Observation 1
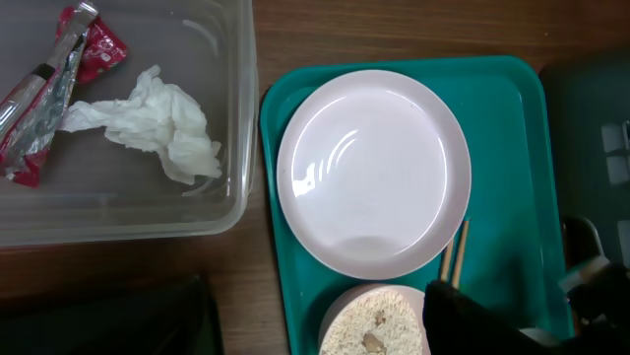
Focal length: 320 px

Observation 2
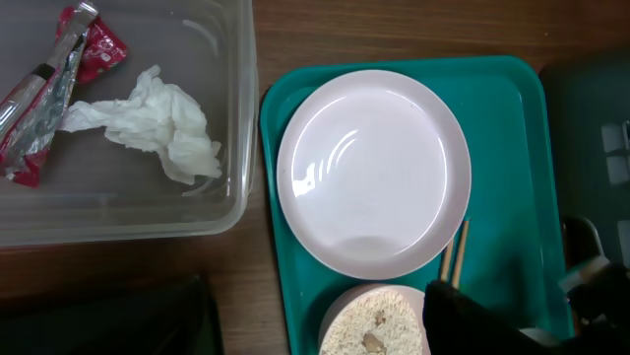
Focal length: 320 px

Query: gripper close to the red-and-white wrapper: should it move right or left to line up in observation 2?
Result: Left
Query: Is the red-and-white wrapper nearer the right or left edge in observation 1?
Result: Left
